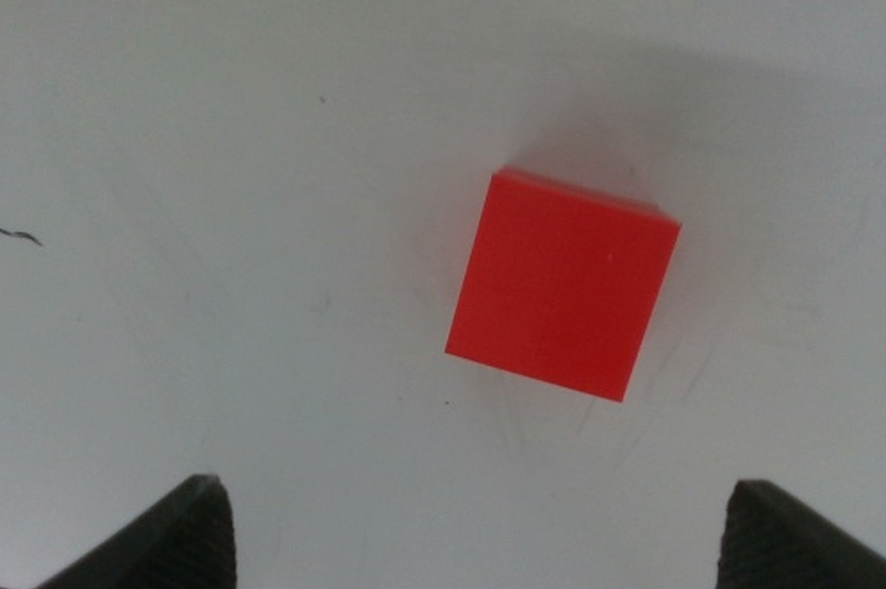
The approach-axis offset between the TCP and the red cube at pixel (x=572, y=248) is 9.6 cm.
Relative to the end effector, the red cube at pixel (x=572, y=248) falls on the right.
